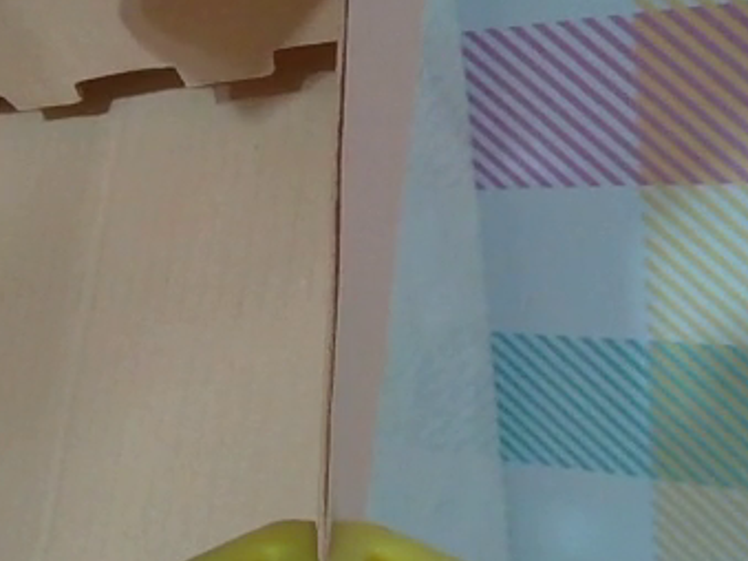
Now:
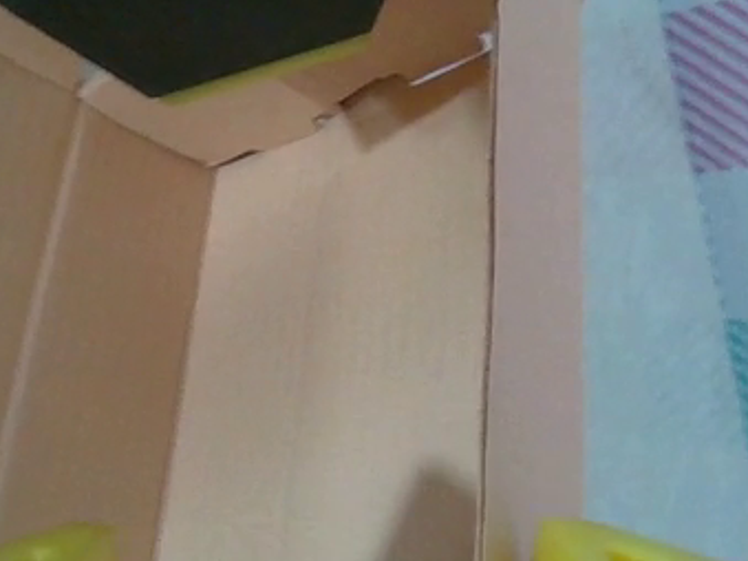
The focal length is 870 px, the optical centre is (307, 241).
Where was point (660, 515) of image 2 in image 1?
[420, 516]
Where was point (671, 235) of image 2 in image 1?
[451, 244]
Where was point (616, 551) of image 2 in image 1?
on the gripper
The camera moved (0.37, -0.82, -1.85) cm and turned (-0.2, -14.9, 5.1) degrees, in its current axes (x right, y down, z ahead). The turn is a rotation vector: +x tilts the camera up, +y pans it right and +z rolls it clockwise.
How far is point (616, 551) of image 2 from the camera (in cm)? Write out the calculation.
Same point in image 1: it moves with the camera, so can't triangulate
Depth by eye ≈ 8.2 cm
